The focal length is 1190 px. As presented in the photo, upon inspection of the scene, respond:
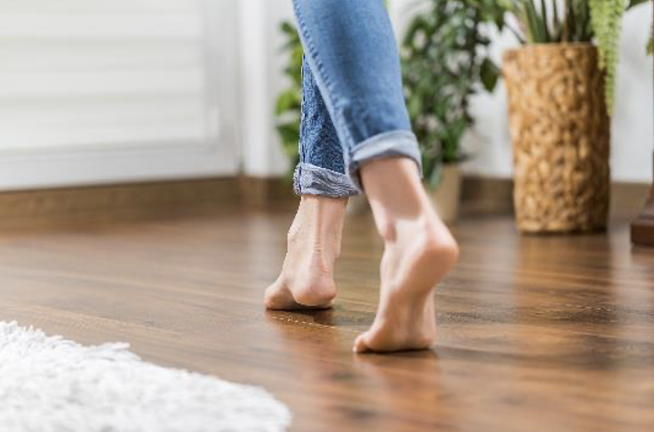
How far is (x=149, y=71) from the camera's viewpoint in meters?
3.22

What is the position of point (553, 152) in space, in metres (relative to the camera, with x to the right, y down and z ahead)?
(0.48, -0.14, 2.55)

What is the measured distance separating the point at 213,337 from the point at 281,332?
0.27ft

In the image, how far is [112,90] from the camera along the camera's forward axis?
3148 mm

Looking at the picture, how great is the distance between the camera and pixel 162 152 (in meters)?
3.28

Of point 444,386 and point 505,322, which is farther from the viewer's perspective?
point 505,322

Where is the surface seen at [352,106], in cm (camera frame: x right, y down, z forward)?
(2, -11, 115)

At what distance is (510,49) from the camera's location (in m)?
2.58

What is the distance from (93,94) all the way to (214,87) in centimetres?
41

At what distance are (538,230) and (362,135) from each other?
4.85ft

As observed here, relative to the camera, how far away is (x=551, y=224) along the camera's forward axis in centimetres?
254

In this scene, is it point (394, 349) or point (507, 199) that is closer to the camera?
point (394, 349)

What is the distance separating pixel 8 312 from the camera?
1622mm

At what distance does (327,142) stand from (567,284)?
0.51 meters

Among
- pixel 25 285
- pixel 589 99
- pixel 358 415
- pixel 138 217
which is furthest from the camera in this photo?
pixel 138 217

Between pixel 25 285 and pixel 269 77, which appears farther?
pixel 269 77

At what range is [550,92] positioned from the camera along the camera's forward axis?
2.53m

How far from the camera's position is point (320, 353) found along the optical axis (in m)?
1.28

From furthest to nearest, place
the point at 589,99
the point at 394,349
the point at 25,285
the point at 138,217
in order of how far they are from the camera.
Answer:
the point at 138,217
the point at 589,99
the point at 25,285
the point at 394,349

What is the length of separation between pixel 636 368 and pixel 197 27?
2.36 meters

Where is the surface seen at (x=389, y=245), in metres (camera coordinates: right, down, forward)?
(0.06, 0.03, 1.20)

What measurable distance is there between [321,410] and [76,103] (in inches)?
86.5

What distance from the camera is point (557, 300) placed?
1.62m
